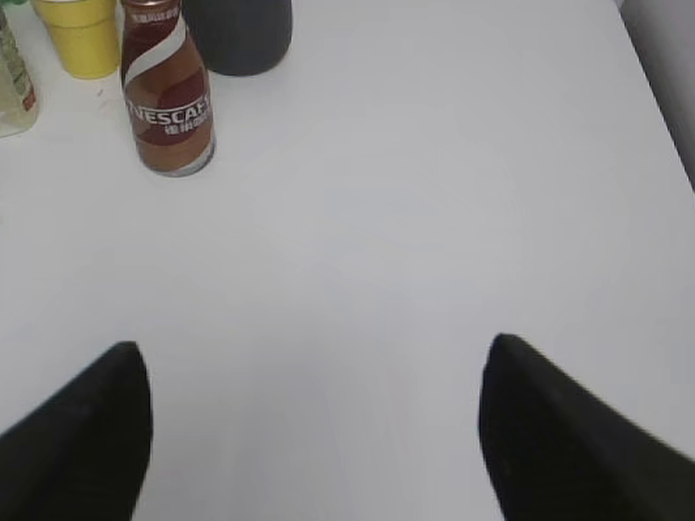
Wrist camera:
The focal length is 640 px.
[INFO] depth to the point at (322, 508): 33.0 cm
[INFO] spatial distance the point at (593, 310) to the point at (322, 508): 21.2 cm
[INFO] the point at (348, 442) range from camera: 35.1 cm
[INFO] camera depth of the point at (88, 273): 39.9 cm
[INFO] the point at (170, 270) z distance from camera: 40.5 cm
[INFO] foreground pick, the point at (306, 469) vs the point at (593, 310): The point at (306, 469)
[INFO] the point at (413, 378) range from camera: 37.7 cm
